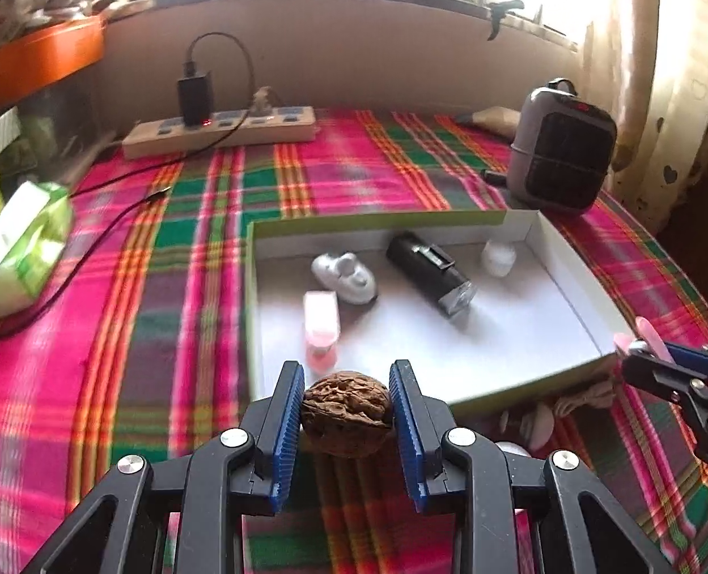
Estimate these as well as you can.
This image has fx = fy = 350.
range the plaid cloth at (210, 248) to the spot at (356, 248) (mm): 115
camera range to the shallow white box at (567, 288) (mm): 248
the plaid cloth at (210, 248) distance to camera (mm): 256
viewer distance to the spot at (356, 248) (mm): 261
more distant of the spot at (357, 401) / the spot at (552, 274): spot at (552, 274)
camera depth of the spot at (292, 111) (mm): 422
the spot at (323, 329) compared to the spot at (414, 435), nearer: spot at (414, 435)
